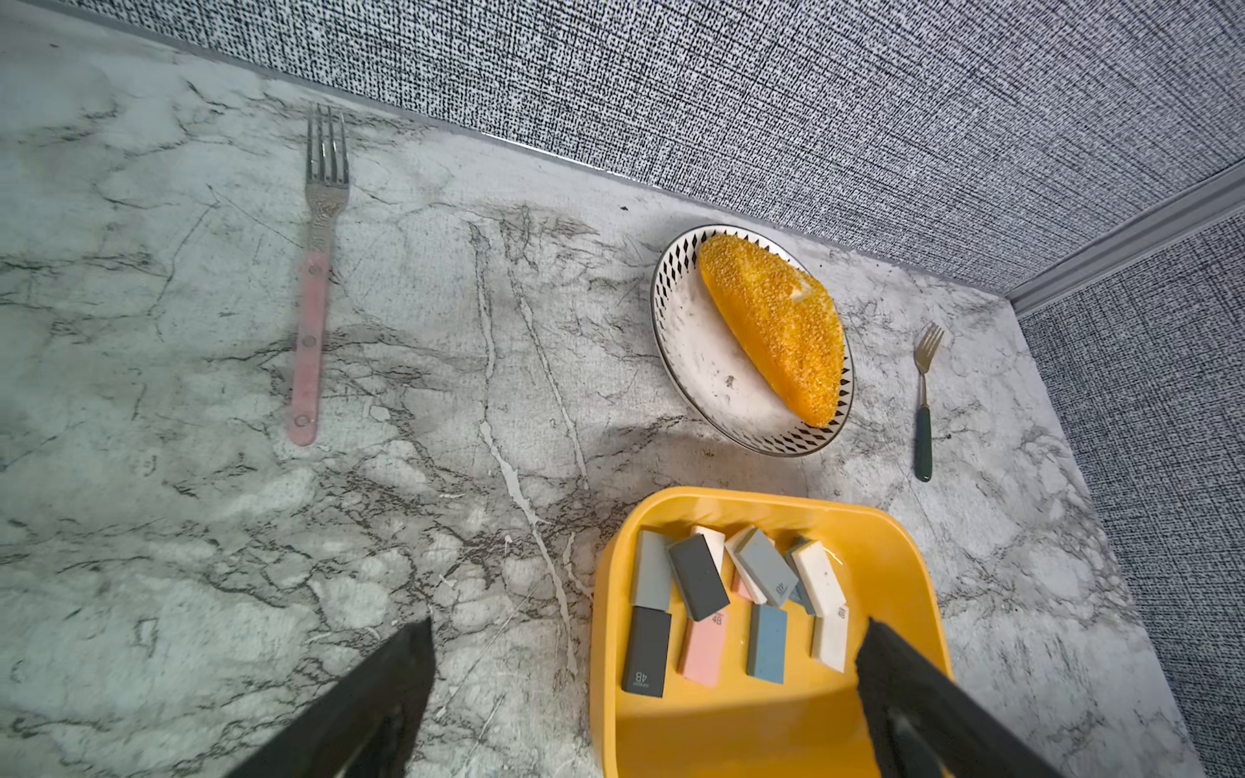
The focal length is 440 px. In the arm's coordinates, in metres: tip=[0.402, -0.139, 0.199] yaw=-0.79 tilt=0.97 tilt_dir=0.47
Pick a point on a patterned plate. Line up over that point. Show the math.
Patterned plate: at (720, 382)
Where the gripper would land: (503, 622)
Offset right in the image ≈ 0.152 m
Offset up in the image ≈ 0.166 m
Image right, in the arm's axes = (cos(yaw), sin(yaw)) = (cos(-0.79), sin(-0.79)) = (0.704, -0.710)
Image up, in the arm's axes = (-sin(yaw), cos(yaw)) = (0.710, 0.704)
Move = offset right × image right + offset up × image up = 0.152 × (0.704, -0.710) + 0.166 × (0.710, 0.704) = (0.225, 0.009) m
Target = tip + move = (0.402, -0.139) + (0.225, 0.009) = (0.627, -0.130) m
Length of the move = √(0.225² + 0.009²) = 0.225 m
Lined up to begin with (within 0.02 m)? 0.225 ≥ 0.02, so no
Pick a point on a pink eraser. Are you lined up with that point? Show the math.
Pink eraser: at (707, 633)
Where the gripper would land: (503, 622)
Offset right in the image ≈ 0.127 m
Offset up in the image ≈ -0.007 m
Image right, in the arm's axes = (cos(yaw), sin(yaw)) = (cos(-0.79), sin(-0.79)) = (0.704, -0.710)
Image up, in the arm's axes = (-sin(yaw), cos(yaw)) = (0.710, 0.704)
Move = offset right × image right + offset up × image up = 0.127 × (0.704, -0.710) + (-0.007) × (0.710, 0.704) = (0.084, -0.095) m
Target = tip + move = (0.402, -0.139) + (0.084, -0.095) = (0.486, -0.234) m
Length of the move = √(0.084² + (-0.095)²) = 0.127 m
Lined up (within 0.02 m)? 0.127 ≥ 0.02, so no
